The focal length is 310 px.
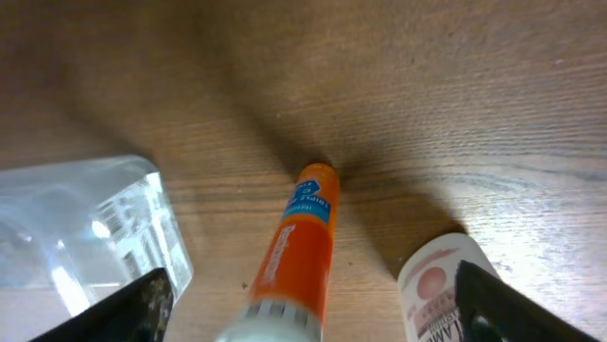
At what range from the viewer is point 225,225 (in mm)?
232

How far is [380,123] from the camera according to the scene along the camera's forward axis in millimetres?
190

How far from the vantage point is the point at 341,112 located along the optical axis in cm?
19.1

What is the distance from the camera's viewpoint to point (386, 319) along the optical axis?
241 mm

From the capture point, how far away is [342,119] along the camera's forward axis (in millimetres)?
192

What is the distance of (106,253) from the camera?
160 mm

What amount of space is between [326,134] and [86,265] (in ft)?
0.476

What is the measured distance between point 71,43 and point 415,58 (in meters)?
0.217

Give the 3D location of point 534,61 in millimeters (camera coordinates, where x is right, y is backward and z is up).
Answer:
(124, -167, 59)

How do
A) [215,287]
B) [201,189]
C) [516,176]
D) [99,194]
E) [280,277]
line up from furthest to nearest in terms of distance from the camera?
1. [215,287]
2. [201,189]
3. [516,176]
4. [99,194]
5. [280,277]

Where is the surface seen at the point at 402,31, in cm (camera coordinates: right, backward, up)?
(5.5, -17.1, 7.7)

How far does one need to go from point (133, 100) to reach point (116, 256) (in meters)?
0.104

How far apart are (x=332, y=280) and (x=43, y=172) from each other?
0.788 ft

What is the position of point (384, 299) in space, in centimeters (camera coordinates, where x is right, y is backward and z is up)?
(6.1, -23.5, -9.7)

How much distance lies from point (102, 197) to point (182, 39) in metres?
0.103

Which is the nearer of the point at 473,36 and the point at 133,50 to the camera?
the point at 473,36

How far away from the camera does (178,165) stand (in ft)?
0.724

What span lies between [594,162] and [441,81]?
101 millimetres

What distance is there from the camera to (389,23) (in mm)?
170

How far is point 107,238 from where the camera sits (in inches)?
6.37

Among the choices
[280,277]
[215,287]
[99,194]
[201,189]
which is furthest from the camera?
[215,287]

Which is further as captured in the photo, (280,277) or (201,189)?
(201,189)

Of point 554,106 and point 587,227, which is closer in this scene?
point 554,106
